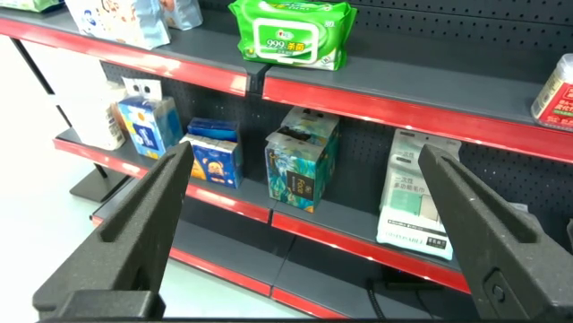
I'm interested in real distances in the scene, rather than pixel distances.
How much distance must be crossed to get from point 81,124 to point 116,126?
0.333 feet

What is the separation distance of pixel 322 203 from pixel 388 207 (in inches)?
6.66

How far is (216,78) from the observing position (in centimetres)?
54.0

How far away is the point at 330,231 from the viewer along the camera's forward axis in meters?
0.73

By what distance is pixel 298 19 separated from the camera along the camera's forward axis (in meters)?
0.48

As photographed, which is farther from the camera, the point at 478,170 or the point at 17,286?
the point at 17,286

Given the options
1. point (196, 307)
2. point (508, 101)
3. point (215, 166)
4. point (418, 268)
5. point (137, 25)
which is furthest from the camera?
point (196, 307)

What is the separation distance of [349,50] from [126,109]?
60.7cm

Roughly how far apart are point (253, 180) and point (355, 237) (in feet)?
1.05

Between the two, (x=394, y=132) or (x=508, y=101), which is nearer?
(x=508, y=101)

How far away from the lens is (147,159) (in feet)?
2.95

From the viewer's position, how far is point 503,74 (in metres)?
0.52

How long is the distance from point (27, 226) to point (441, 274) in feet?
5.08

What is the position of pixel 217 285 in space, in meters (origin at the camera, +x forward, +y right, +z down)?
(1.052, -0.253, 0.429)

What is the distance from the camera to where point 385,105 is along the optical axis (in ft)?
1.53

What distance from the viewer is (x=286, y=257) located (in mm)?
1043

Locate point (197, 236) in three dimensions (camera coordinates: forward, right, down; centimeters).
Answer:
(109.1, -33.4, 26.2)

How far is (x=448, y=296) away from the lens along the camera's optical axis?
0.96m

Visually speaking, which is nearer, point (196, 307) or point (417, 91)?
point (417, 91)

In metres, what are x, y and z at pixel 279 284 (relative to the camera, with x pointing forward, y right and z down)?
(0.974, -0.027, 0.393)

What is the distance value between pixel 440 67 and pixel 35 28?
2.881 ft

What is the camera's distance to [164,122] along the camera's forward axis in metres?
0.82

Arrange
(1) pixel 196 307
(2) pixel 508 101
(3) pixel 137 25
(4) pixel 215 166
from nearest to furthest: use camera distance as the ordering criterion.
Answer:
(2) pixel 508 101
(3) pixel 137 25
(4) pixel 215 166
(1) pixel 196 307
